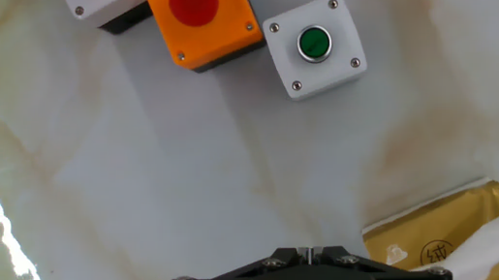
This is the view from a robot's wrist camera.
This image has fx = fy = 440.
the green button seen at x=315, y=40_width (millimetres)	26
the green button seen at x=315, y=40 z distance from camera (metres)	0.36
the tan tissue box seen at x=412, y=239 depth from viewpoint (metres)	0.40
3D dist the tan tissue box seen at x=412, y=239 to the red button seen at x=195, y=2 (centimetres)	28
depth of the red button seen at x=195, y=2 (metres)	0.36
